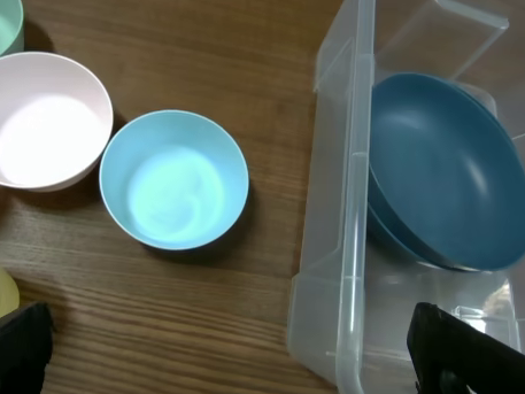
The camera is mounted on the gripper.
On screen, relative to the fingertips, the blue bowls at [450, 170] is higher.
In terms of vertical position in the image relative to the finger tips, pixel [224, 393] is further down.
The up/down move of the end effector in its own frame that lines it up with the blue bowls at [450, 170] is 8.5 centimetres down.
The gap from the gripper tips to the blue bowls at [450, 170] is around 38.8 centimetres.
